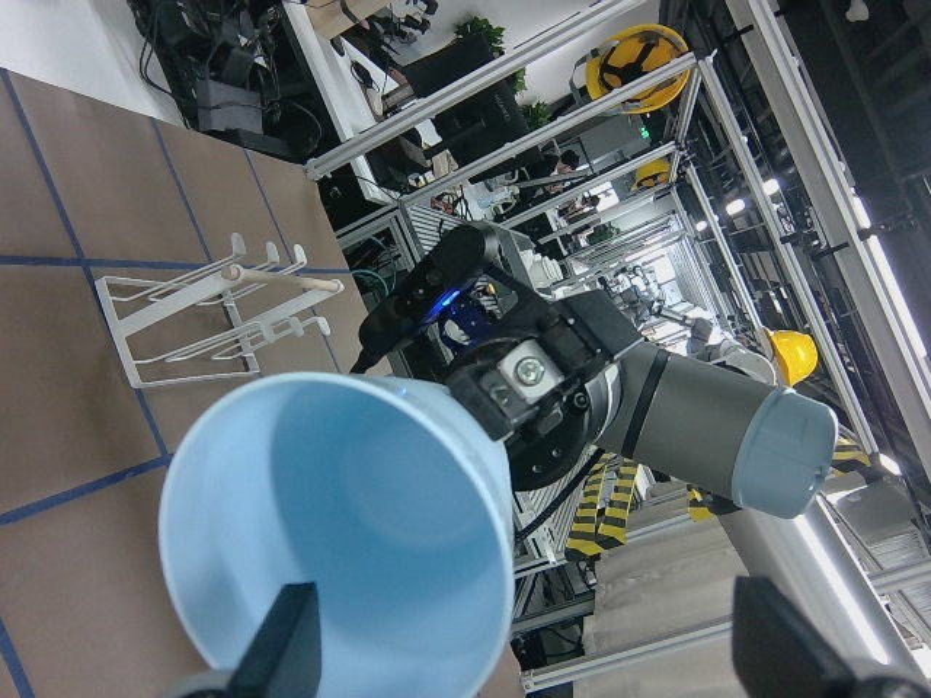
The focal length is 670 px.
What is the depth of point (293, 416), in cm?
17.9
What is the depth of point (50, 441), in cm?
62.8
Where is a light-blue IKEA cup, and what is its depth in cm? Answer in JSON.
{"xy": [364, 487], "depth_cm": 21.8}
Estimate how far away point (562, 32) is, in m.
1.311
